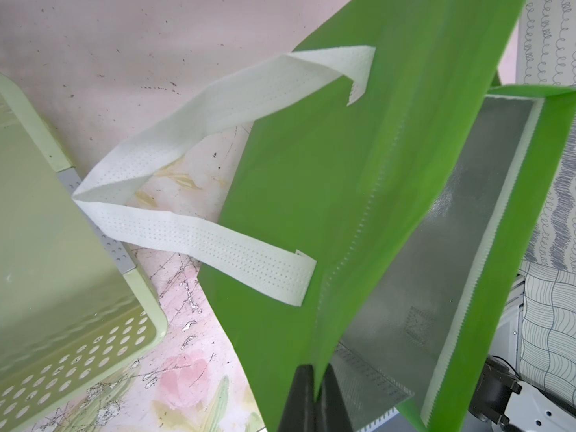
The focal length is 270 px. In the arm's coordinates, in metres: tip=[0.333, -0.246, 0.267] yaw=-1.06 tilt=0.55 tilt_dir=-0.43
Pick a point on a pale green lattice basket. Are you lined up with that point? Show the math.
Pale green lattice basket: at (1, 245)
Spot straight below the gripper: (291, 348)
Gap right in the picture ≈ -0.184 m
Gap up in the picture ≈ 0.018 m
Picture right, in the arm's axes = (cos(yaw), sin(yaw)) = (cos(-1.06), sin(-1.06)) = (0.489, -0.872)
Picture up, in the arm's axes = (-sin(yaw), cos(yaw)) = (0.872, 0.489)
Move = gap right * picture right + gap up * picture up = -0.184 * (0.489, -0.872) + 0.018 * (0.872, 0.489) = (-0.074, 0.169) m
Target = tip + move = (0.333, -0.246) + (-0.074, 0.169) = (0.259, -0.077) m
Distance to move = sqrt((-0.074)^2 + 0.169^2) = 0.184 m
Lined up (within 0.02 m)? 0.184 >= 0.02, so no
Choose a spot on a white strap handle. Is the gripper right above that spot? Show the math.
White strap handle: at (192, 241)
Spot straight below the gripper: (291, 348)
Gap right in the picture ≈ -0.034 m
Gap up in the picture ≈ 0.038 m
Picture right, in the arm's axes = (cos(yaw), sin(yaw)) = (cos(-1.06), sin(-1.06)) = (0.489, -0.872)
Picture up, in the arm's axes = (-sin(yaw), cos(yaw)) = (0.872, 0.489)
Move = gap right * picture right + gap up * picture up = -0.034 * (0.489, -0.872) + 0.038 * (0.872, 0.489) = (0.017, 0.048) m
Target = tip + move = (0.333, -0.246) + (0.017, 0.048) = (0.350, -0.198) m
Distance to move = sqrt(0.017^2 + 0.048^2) = 0.051 m
Lined up (within 0.02 m)? 0.051 >= 0.02, so no
